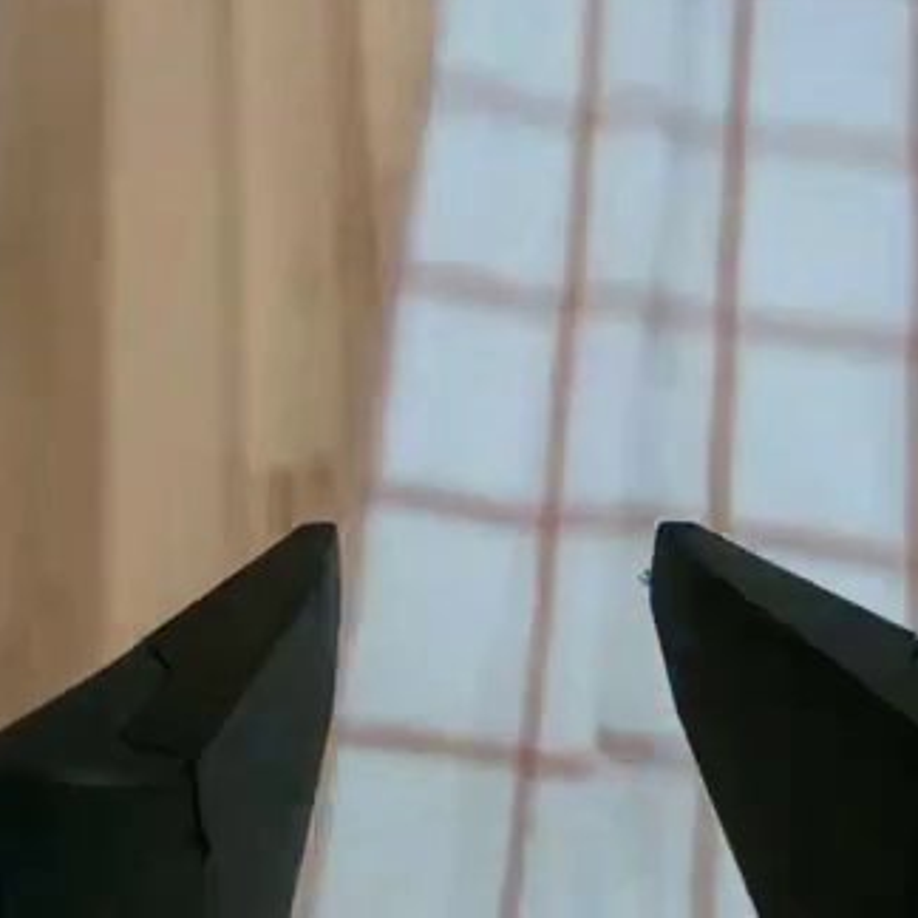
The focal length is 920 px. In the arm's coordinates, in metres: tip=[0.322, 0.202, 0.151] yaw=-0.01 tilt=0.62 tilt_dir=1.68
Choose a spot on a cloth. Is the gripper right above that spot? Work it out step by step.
Cloth: at (840, 284)
Spot straight below the gripper: (510, 617)
Gap right in the image: about 0.103 m
Gap up in the image: about 0.098 m
Image right, in the arm's axes = (cos(yaw), sin(yaw)) = (cos(-0.01), sin(-0.01)) = (1.000, -0.010)
Image up, in the arm's axes = (-sin(yaw), cos(yaw)) = (0.010, 1.000)
Move = gap right * image right + gap up * image up = 0.103 * (1.000, -0.010) + 0.098 * (0.010, 1.000) = (0.104, 0.097) m
New position = tip + move = (0.322, 0.202) + (0.104, 0.097) = (0.426, 0.299) m
Length of the move = sqrt(0.104^2 + 0.097^2) = 0.142 m
Lined up (within 0.02 m)? 0.142 >= 0.02, so no
